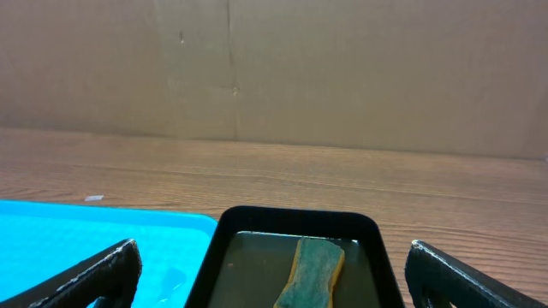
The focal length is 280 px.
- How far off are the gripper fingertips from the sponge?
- The separation between the fingertips and the sponge measures 8.6 in.
